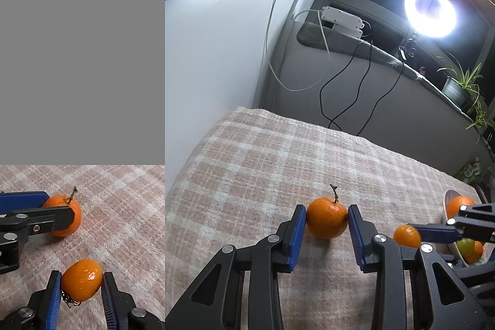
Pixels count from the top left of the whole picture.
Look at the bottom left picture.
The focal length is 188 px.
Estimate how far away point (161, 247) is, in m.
0.170
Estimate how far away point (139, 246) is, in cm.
17.3
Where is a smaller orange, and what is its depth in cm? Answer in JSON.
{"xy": [82, 279], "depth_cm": 10.8}
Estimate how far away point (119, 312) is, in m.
0.078
